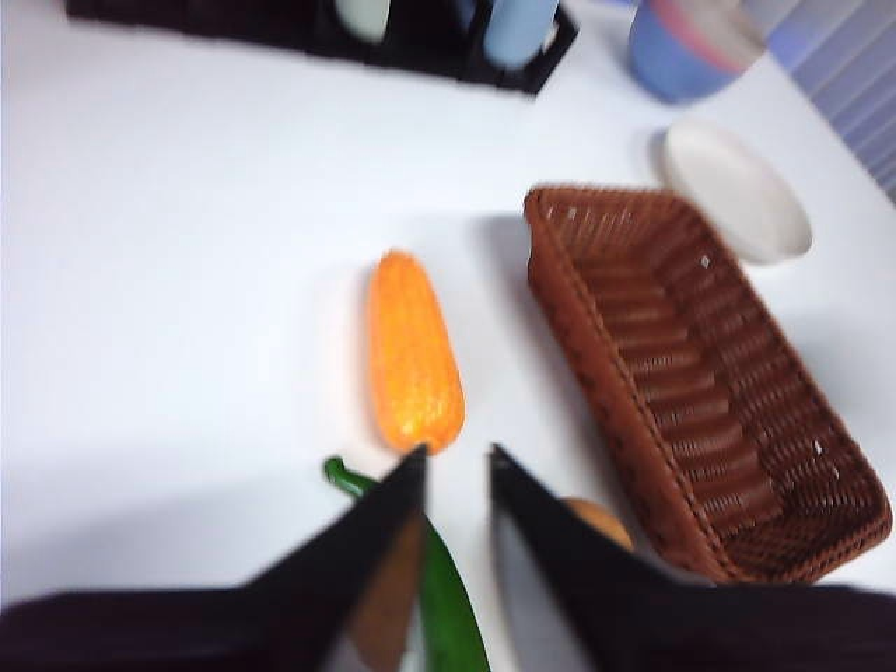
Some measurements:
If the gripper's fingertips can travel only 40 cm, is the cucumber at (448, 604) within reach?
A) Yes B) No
A) Yes
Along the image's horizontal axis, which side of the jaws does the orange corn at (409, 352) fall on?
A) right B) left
B) left
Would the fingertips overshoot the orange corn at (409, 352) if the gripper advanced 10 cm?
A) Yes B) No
B) No
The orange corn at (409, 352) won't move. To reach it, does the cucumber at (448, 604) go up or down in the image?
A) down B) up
B) up
